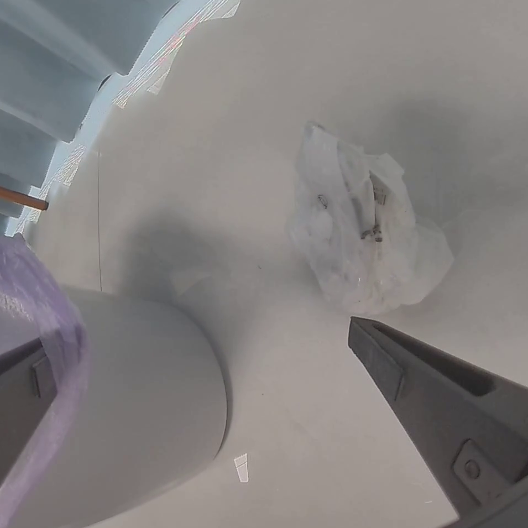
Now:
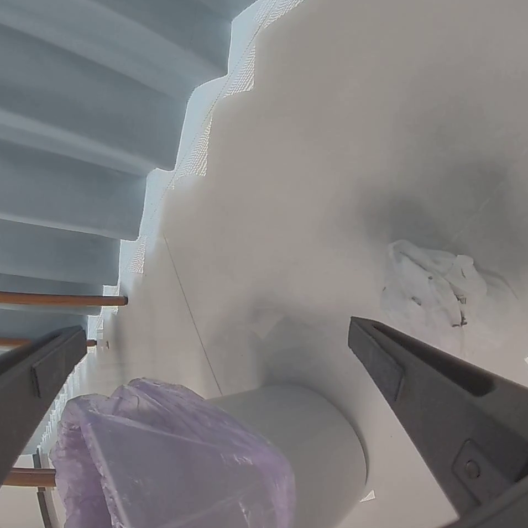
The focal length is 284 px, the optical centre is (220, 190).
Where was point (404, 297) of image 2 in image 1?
[311, 206]
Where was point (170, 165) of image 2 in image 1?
[124, 69]
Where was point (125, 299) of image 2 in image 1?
[45, 204]
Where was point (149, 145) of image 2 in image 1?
[110, 42]
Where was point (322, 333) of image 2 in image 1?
[216, 254]
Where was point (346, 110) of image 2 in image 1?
[312, 37]
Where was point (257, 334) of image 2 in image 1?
[152, 248]
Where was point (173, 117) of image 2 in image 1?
[144, 23]
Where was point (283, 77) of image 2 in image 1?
[263, 3]
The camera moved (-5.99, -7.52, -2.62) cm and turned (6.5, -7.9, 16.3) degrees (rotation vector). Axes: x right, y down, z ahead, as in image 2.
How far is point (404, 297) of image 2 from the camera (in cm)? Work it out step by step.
Same point in image 1: (311, 206)
Lens distortion: too large to triangulate
Depth by eye ≈ 19.2 cm
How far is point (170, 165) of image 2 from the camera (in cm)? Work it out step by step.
Same point in image 1: (124, 69)
Lens distortion: too large to triangulate
Depth by eye ≈ 60.3 cm
